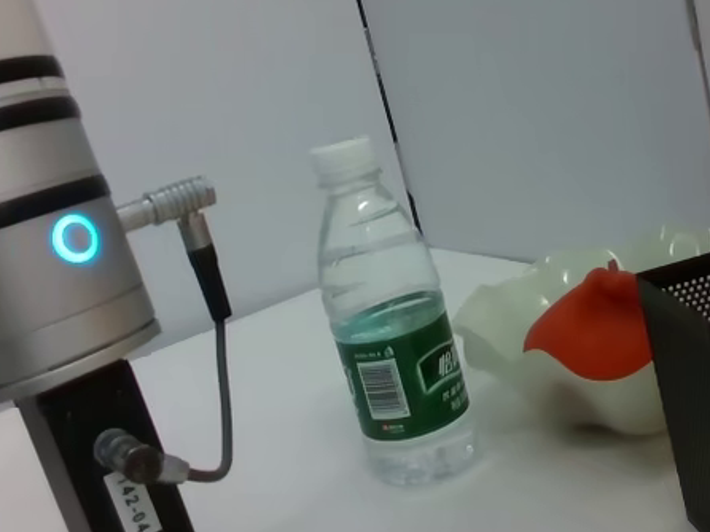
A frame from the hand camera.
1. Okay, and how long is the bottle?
7.0 in
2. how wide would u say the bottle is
2.3 in
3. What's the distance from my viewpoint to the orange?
19.2 in
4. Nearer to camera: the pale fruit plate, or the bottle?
the bottle
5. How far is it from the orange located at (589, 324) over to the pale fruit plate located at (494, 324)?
3.8 in
